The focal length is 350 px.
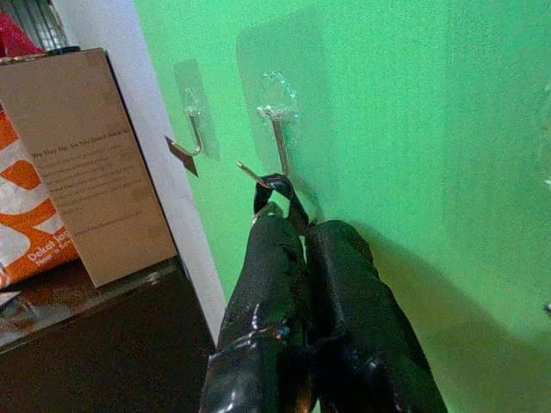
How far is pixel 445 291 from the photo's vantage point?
0.081 m

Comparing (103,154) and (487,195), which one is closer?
(487,195)

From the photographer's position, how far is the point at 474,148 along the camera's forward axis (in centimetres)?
6.2

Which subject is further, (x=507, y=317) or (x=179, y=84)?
(x=179, y=84)

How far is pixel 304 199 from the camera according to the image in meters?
0.124

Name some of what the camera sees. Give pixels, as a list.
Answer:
- dark key ring (274, 188)

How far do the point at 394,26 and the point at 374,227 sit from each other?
50 millimetres

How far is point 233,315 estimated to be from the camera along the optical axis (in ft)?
0.206

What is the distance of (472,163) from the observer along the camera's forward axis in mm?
64

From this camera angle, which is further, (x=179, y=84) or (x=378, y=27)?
(x=179, y=84)

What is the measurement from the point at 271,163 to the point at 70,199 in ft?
1.864

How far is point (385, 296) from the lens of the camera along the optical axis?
0.236 feet

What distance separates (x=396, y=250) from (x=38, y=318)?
71.7cm

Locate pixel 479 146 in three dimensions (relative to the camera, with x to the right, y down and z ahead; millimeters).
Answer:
(36, -10, 61)

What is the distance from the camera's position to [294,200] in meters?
0.119

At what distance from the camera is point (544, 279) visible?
0.060 m

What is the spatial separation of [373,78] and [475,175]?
0.030 m

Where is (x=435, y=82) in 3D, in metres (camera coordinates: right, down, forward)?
(0.030, -0.022, 0.064)
